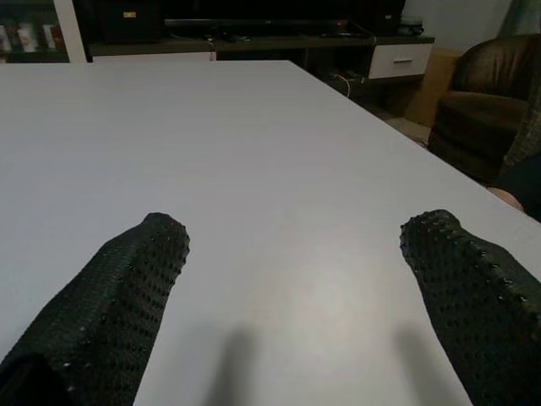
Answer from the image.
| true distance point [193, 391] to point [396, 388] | 8.2 cm |
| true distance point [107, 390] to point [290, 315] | 11.5 cm |
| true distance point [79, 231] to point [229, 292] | 10.8 cm |
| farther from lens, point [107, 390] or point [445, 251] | Point [445, 251] |
